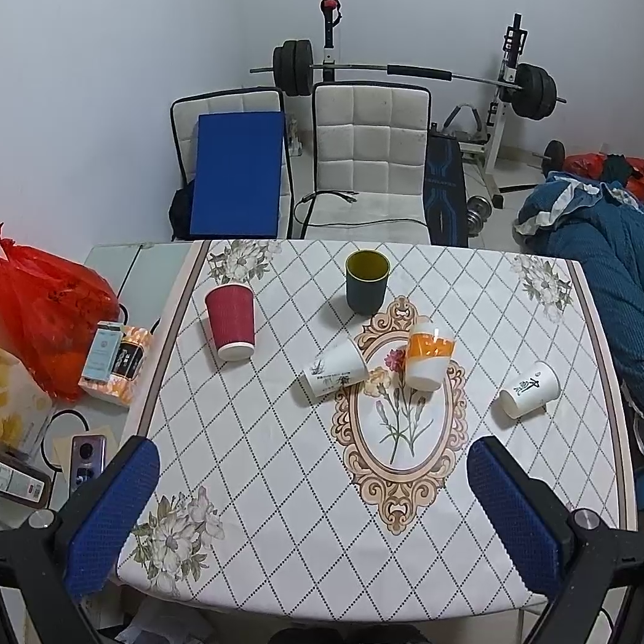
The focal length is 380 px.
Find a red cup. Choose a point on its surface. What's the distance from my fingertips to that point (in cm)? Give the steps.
Where the fingertips would meet: pixel (310, 426), depth: about 13.1 cm
Red cup: pixel (227, 302), depth: about 61.1 cm
Ahead = object depth - fingertip depth = 61.1 - 13.1 = 48.0 cm
Right of the fingertips: about -13.7 cm
Down from the fingertips: about -7.6 cm
Straight-line distance = sqrt(ahead^2 + right^2 + down^2) = sqrt(48.0^2 + (-13.7)^2 + (-7.6)^2) = 50.5 cm
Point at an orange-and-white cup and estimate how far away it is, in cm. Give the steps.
Position in the image: (429, 341)
Opposite edges: (422, 390), (435, 321)
Apparent span = sqrt((435 - 422)^2 + (390 - 321)^2) = 70 px
Actual span: about 11.2 cm
Depth = focal length * actual span / apparent span = 380 * 11.2 / 70 = 60.8 cm
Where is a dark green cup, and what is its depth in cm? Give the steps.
Position in the image: (368, 269)
Opposite edges: (346, 282), (387, 282)
Apparent span = 387 - 346 = 41 px
Actual span: about 6.6 cm
Depth = focal length * actual span / apparent span = 380 * 6.6 / 41 = 61.2 cm
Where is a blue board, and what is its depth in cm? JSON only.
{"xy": [241, 147], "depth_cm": 112.4}
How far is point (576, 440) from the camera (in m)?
0.511
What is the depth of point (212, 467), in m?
0.539
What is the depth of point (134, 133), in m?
0.924
